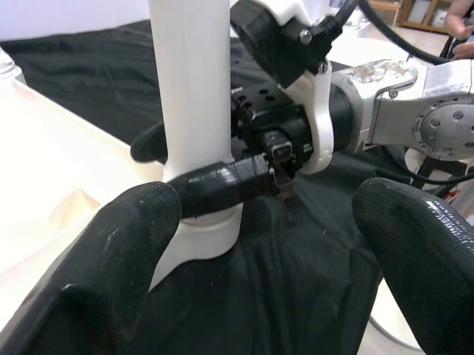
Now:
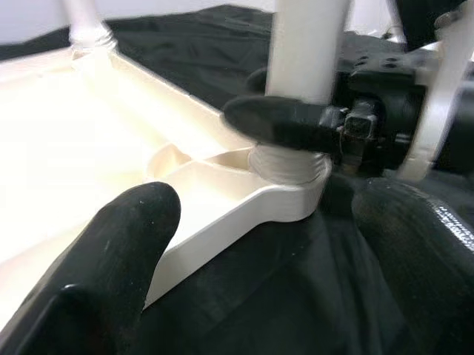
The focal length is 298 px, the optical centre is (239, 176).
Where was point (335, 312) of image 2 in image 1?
[252, 335]
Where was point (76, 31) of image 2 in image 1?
out of view
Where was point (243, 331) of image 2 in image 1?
out of view
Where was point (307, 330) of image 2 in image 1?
out of view
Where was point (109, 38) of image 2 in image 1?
[10, 68]
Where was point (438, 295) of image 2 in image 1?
on the gripper
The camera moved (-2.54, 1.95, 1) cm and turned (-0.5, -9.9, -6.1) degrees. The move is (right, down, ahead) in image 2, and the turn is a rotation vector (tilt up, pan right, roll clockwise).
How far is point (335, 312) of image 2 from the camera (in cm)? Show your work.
Match in image 1: (252, 335)
Lens distortion: small
With the camera's turn undone = (252, 335) rotated by (0.5, 9.9, 6.1) degrees = (287, 338)
Shift in x = 287 − 335 = -48 px
Pixels from centre = 287 − 239 = 48 px
Depth = (focal length × move right − pixels from centre × move ahead) ÷ shift = (298 × (-2.54) − 48 × 1) ÷ (-48) = (-756.92 − 48) ÷ (-48) = -804.92 ÷ (-48) = 16.8 cm
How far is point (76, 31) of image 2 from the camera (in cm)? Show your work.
Match in image 1: out of view, so can't triangulate
Estimated depth ≈ 35.8 cm
